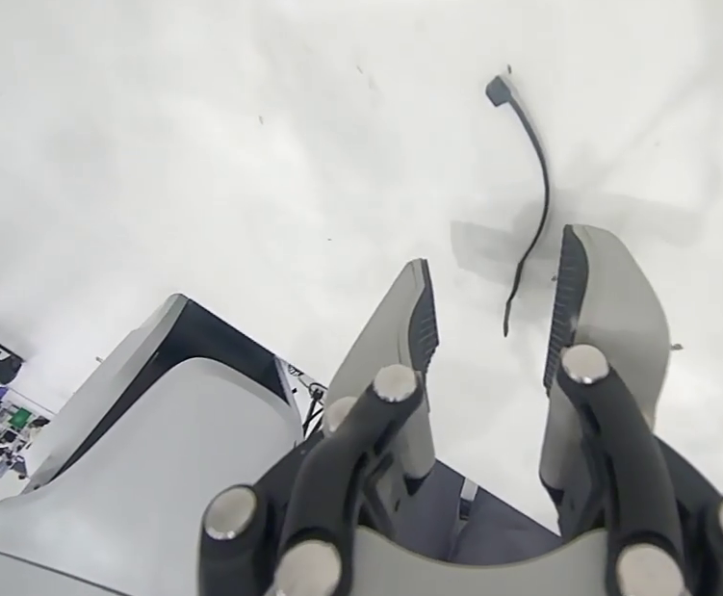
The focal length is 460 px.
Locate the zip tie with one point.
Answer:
[547,194]

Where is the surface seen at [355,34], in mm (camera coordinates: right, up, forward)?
(-1, 56, 97)

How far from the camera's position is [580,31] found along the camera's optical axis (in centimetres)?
7.3

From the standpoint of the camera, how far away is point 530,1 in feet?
0.242

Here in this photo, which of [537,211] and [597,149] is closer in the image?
[597,149]

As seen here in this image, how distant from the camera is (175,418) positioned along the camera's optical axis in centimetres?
45.1

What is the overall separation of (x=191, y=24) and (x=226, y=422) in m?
0.400

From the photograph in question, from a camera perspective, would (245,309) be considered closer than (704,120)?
No

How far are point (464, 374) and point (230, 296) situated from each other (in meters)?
0.119

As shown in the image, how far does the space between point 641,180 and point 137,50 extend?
0.451ft

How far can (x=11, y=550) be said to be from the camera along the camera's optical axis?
0.393m

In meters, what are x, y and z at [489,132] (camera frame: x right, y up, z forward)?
(0.029, 0.038, 0.099)

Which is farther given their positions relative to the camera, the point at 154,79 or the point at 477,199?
the point at 154,79

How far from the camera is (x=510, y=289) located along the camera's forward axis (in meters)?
0.139

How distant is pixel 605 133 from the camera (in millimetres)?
85

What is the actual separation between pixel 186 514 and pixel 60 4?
0.389 meters

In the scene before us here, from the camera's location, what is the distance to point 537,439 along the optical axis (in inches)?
8.50

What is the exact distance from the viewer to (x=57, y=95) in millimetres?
172
